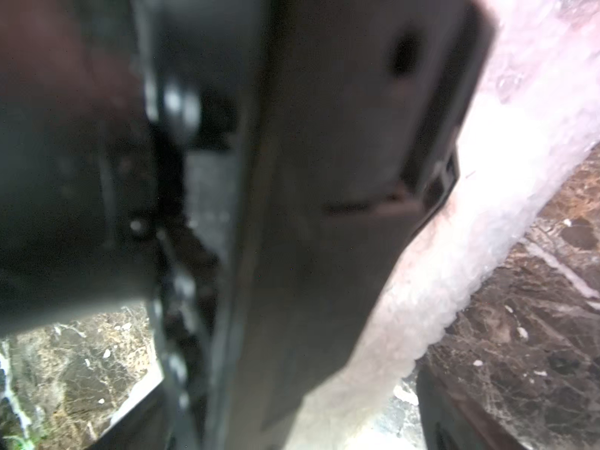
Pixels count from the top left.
Q1. From where this photo was taken, how far away is point (94,371)?
A) 59.5 cm
B) 23.9 cm
C) 37.7 cm
D) 15.1 cm
A1. B

Q2. What distance separates point (35,338) from the camera?
A) 17.1 cm
B) 27.4 cm
C) 43.9 cm
D) 10.7 cm
A2. B

Q3. Check which of point (422,389) and point (569,421) is farther from the camera.
A) point (422,389)
B) point (569,421)
A3. B

Q4. Work out which of point (468,404) and point (123,379) is closer to the camera.
A) point (123,379)
B) point (468,404)
A4. B

Q5. Point (492,304) is less than 6 cm from camera, true?
A) Yes
B) No
A5. B

Q6. Report the point-to-point distance between point (492,304) and point (94,371).
A) 22.9 cm
B) 33.2 cm
C) 48.3 cm
A6. B

Q7. Please estimate how far point (422,389) lies from point (35,338).
A) 16.2 cm
B) 10.5 cm
C) 38.5 cm
D) 24.9 cm
A7. C

Q8. what's the real distance point (468,404) to point (569,421)
A) 7.4 cm
B) 11.2 cm
A8. B

